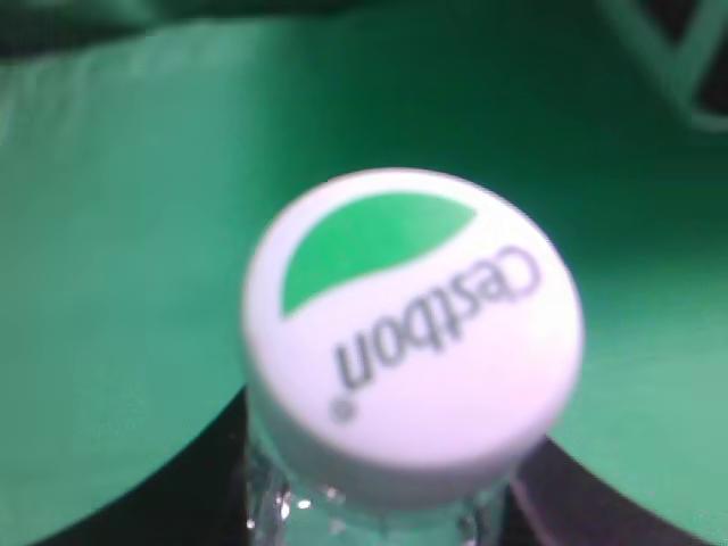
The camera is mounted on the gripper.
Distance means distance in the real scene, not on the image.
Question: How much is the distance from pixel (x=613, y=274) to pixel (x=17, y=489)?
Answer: ~32.8 cm

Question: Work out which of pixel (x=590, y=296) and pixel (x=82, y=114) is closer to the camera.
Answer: pixel (x=590, y=296)

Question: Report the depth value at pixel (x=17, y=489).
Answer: ~27.1 cm

